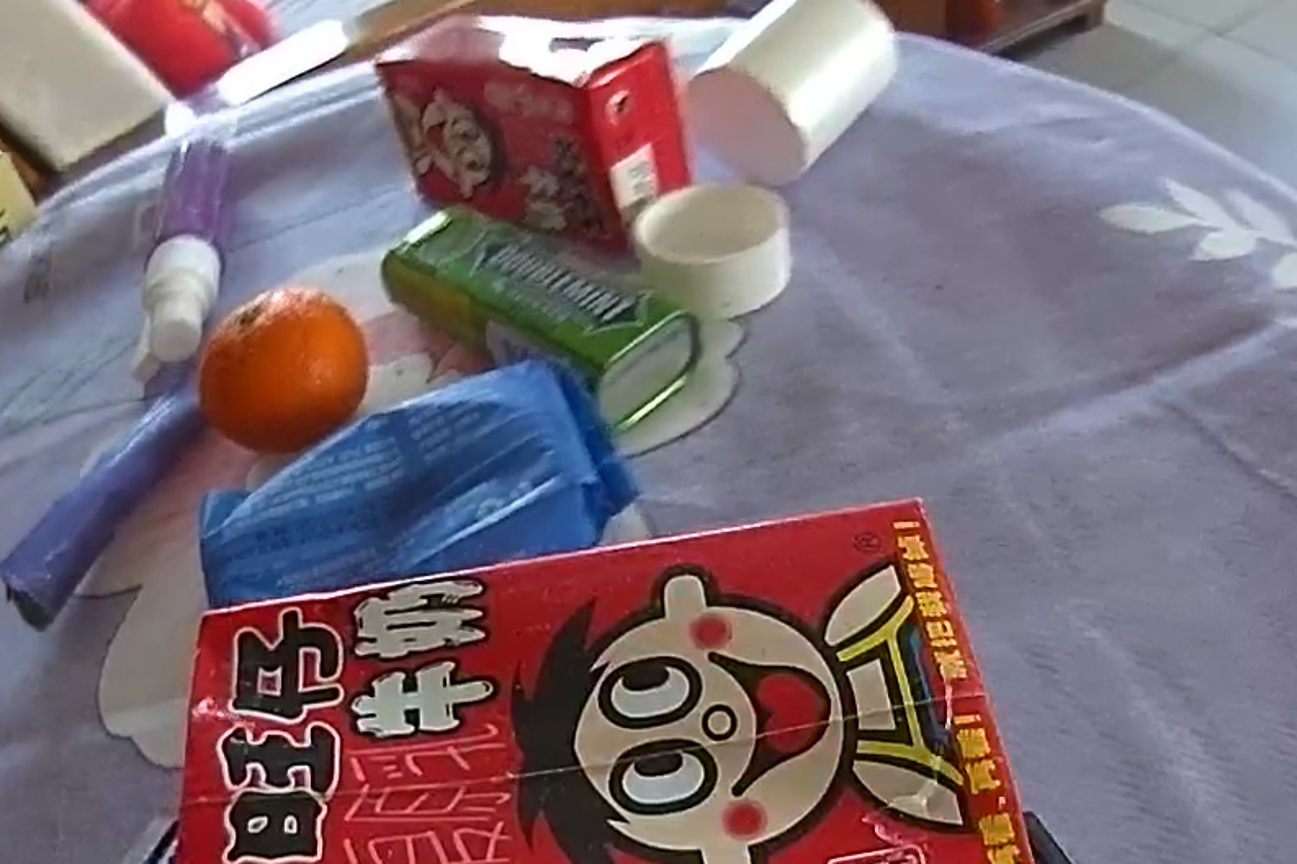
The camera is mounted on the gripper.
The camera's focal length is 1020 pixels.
Who is nearer to the camera, the white lid or the purple spray bottle?
Options: the purple spray bottle | the white lid
Answer: the white lid
Please compute the straight-line distance between the blue packet @ column 412, row 488 and the green gum pack @ column 537, row 298.
Options: 0.056 metres | 0.121 metres
Answer: 0.056 metres
Give me the direct distance from the purple strip @ column 94, row 519 to the purple spray bottle @ column 187, row 239.
Options: 0.070 metres | 0.110 metres | 0.045 metres
Answer: 0.110 metres
Identify whichever of the blue packet and the white cup lies farther from the camera.
Options: the white cup | the blue packet
Answer: the white cup
Find the distance between the red milk carton @ column 594, row 763 and the white lid @ column 710, row 244.
Options: 0.076 metres | 0.037 metres | 0.156 metres
Answer: 0.156 metres
